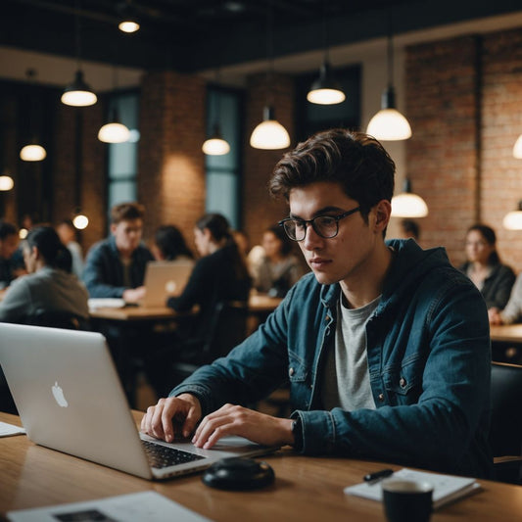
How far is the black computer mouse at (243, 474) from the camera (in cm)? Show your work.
Edges: (203, 474), (275, 474)
Real span across the line of sight ≈ 12.5 cm
Apparent span = 275 − 203 = 72 px
Focal length ≈ 740 px
Depth = focal length × real span ÷ apparent span = 740 × 12.5 ÷ 72 = 128.5 cm
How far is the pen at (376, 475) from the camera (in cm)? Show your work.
Edges: (363, 480), (393, 470)
Real span across the line of sight ≈ 5.6 cm
Apparent span = √((393 − 363)² + (480 − 470)²) = 32 px
Depth = focal length × real span ÷ apparent span = 740 × 5.6 ÷ 32 = 129.5 cm
